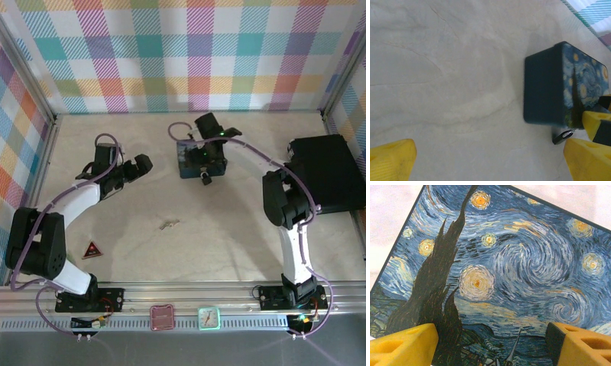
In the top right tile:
Input: What advance is still needed to bring the fingertips level with the padlock located at (562, 136)?
Output: 14.6 cm
Input: Is the padlock located at (562, 136) located at the right of the gripper, in this picture? Yes or no?
Output: yes
